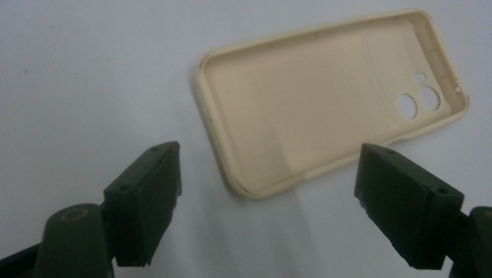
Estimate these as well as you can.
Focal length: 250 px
Prompt: The beige phone case — how wide is it in reality in mm? Tell me briefly.
Response: About 88 mm, judging by the image.

Prompt: What depth does the camera see the beige phone case at in mm? Tell me briefly.
Response: Somewhere near 156 mm.

